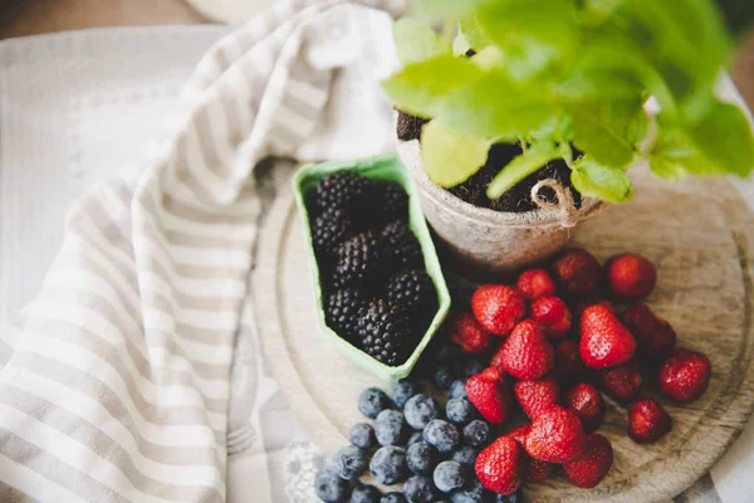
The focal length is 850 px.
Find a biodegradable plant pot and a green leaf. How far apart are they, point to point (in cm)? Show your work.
Biodegradable plant pot: pixel (495, 228), depth ≈ 42.9 cm
Green leaf: pixel (498, 107), depth ≈ 32.0 cm
Offset in the image plane ≈ 4.5 cm
Depth offset = 42.9 - 32.0 = 10.9 cm
Straight-line distance = sqrt(offset in the image plane^2 + depth offset^2) = sqrt(4.5^2 + 10.9^2) = 11.8 cm
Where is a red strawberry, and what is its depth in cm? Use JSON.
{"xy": [603, 338], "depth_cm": 43.6}
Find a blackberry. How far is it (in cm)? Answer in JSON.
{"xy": [386, 332], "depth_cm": 44.1}
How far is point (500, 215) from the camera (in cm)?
41.8
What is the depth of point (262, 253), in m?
0.522
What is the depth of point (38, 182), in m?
0.555
